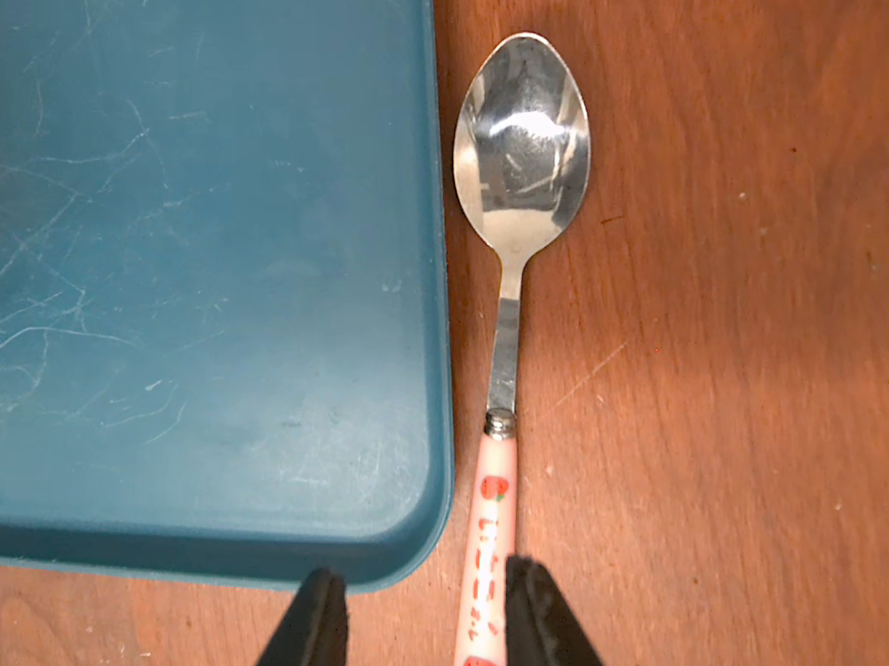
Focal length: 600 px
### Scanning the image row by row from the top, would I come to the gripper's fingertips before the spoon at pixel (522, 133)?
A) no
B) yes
A

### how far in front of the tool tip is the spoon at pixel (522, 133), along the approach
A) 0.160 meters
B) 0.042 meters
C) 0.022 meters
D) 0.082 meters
D

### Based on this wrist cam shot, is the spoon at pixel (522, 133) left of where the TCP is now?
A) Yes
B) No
B

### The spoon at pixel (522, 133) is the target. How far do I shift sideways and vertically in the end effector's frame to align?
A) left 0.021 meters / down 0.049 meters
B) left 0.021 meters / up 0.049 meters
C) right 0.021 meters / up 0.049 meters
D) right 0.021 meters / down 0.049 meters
C

